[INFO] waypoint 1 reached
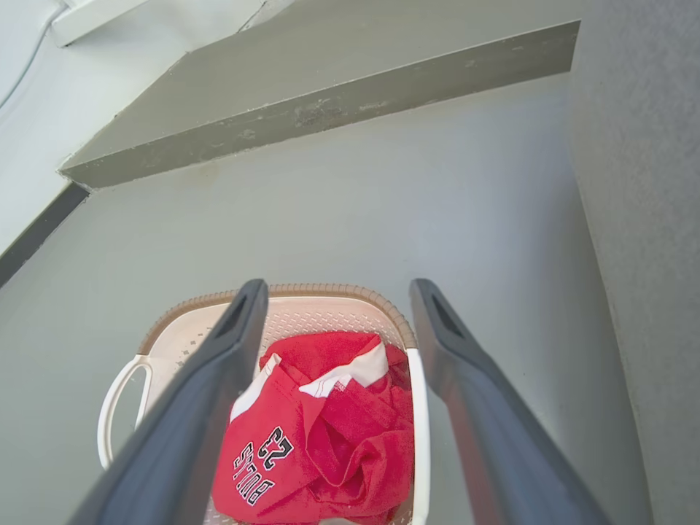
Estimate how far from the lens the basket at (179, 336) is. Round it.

approximately 36 cm

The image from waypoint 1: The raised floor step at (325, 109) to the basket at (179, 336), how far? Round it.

approximately 39 cm

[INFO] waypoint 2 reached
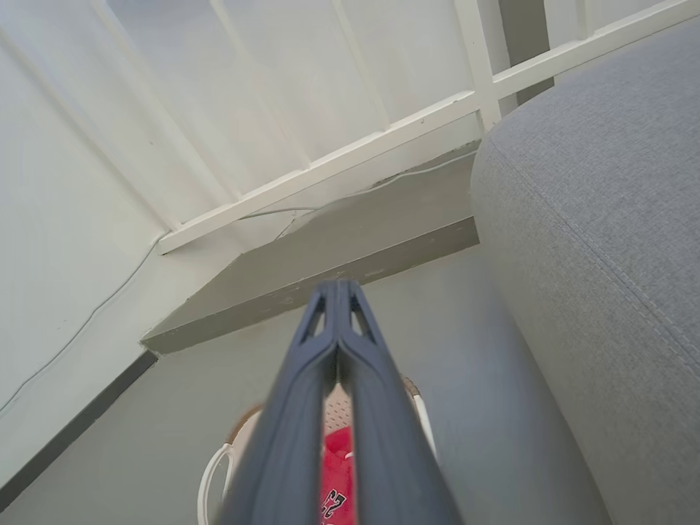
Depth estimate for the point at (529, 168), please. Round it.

approximately 34 cm

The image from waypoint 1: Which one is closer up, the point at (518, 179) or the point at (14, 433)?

the point at (518, 179)

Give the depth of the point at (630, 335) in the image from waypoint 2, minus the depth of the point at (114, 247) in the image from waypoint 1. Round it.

-44 cm

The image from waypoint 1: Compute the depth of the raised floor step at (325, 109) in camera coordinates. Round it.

approximately 55 cm

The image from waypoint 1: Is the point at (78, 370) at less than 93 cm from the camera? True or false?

true

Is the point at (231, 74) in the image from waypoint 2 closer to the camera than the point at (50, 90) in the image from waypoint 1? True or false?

false

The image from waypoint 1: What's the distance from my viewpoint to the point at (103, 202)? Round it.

approximately 72 cm

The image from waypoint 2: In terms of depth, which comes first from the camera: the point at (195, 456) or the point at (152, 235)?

the point at (195, 456)

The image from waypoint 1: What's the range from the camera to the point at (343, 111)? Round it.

approximately 55 cm

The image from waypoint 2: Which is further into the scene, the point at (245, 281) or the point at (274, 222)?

the point at (274, 222)

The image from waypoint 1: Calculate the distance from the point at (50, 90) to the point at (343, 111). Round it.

approximately 55 cm

